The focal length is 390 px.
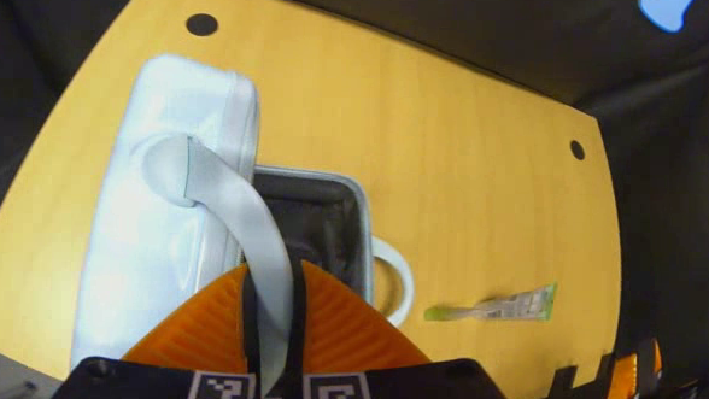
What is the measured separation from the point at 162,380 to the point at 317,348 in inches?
1.64

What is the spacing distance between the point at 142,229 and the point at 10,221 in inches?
14.60

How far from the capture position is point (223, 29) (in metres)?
0.549

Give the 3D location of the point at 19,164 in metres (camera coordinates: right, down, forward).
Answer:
(-0.906, -0.048, 0.767)

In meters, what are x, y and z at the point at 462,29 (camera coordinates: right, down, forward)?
(0.217, -0.345, 0.640)

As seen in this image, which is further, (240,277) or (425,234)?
(425,234)

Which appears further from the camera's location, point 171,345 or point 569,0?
point 569,0

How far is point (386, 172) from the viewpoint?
0.583m

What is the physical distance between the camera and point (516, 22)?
1.968ft

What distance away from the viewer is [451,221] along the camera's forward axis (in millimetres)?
603

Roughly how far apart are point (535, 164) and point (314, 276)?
719 mm

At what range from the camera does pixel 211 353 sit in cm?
8.9

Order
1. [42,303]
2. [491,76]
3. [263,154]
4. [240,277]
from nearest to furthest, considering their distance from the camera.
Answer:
[240,277], [42,303], [263,154], [491,76]

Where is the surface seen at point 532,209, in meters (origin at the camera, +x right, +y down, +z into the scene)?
(0.339, 0.038, 0.686)

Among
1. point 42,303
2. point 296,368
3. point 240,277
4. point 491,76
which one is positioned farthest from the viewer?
point 491,76

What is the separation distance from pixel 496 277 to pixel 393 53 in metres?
0.494

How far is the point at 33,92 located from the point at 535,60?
4.002 feet

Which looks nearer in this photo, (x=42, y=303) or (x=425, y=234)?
(x=42, y=303)

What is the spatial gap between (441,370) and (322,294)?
54mm

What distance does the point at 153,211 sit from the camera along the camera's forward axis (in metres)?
0.151

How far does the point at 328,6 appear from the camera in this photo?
2.040ft

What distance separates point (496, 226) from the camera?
63.7cm

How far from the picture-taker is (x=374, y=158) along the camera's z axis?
0.583 meters
